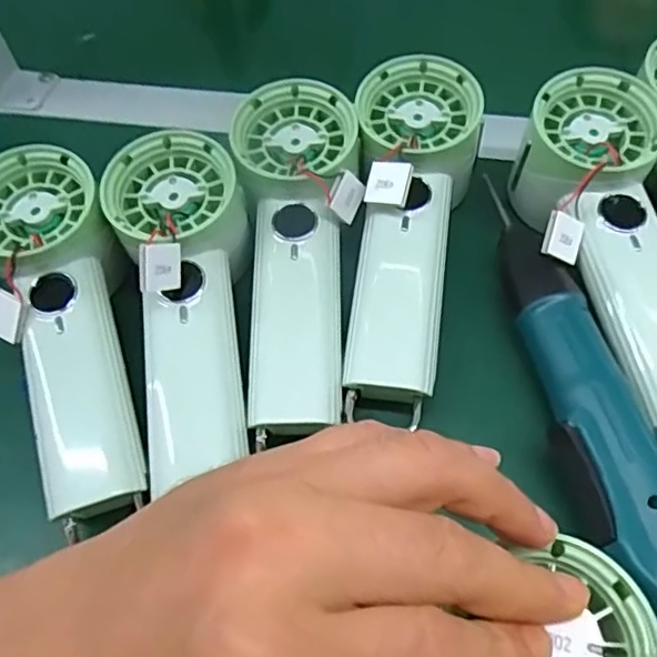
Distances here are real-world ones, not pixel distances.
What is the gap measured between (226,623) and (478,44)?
130.6cm

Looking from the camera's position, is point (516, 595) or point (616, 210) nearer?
point (516, 595)

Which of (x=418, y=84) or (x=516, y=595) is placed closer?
(x=516, y=595)

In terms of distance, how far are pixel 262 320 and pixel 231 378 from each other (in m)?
0.032

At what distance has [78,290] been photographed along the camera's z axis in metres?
0.294

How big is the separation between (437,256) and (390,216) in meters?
0.031

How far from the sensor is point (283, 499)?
15.5cm

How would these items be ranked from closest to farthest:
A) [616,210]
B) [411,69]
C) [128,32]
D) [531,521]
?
[531,521] < [616,210] < [411,69] < [128,32]

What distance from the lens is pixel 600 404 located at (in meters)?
0.259

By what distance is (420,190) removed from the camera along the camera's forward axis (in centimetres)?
31.1

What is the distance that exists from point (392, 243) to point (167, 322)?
0.111m

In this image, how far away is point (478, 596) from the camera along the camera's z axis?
0.164 meters

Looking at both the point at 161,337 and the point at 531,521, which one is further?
the point at 161,337

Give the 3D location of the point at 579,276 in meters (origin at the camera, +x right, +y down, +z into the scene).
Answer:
(0.118, -0.024, 0.301)

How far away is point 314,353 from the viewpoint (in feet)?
0.925

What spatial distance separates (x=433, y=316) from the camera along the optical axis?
0.294 metres

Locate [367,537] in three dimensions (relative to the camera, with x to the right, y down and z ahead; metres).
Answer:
(0.009, 0.049, 0.151)

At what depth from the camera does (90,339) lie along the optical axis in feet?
0.945

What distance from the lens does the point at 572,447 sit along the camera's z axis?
0.251 metres

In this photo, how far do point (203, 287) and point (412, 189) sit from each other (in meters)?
0.109

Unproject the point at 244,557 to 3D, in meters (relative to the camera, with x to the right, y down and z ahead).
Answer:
(-0.018, 0.050, 0.141)

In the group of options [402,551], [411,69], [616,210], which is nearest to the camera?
[402,551]

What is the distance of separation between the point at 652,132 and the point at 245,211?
0.652 feet
